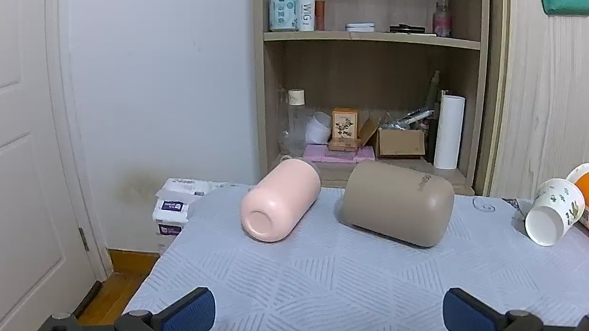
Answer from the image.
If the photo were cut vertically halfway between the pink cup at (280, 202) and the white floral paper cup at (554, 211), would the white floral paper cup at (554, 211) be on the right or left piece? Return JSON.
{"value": "right"}

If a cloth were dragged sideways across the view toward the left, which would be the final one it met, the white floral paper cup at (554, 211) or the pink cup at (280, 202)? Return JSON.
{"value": "the pink cup"}

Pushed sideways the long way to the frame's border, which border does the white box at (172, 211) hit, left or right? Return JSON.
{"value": "right"}

